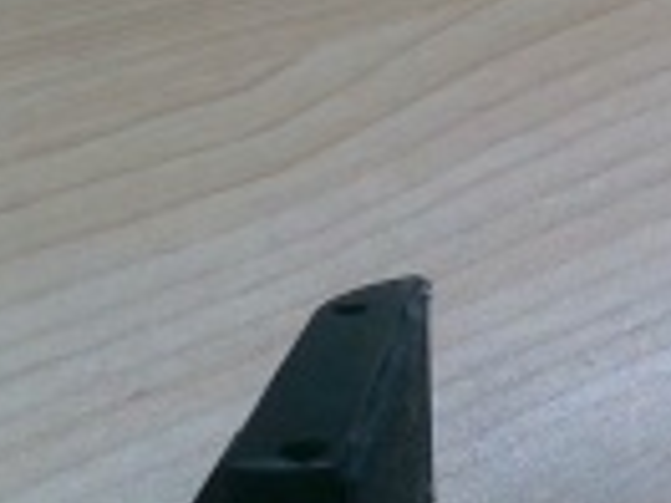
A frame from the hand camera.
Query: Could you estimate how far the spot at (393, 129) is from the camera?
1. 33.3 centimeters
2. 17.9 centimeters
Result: 2
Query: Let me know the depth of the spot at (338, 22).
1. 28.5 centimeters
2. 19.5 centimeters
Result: 2
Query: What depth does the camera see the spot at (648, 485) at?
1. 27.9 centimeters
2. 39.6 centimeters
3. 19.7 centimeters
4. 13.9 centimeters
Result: 4
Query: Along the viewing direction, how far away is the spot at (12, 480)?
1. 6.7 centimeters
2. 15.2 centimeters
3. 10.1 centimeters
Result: 2
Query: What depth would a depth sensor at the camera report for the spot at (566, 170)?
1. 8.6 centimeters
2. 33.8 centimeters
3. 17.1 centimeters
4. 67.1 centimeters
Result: 3
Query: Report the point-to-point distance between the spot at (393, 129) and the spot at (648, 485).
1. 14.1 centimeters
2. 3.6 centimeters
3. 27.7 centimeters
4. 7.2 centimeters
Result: 4
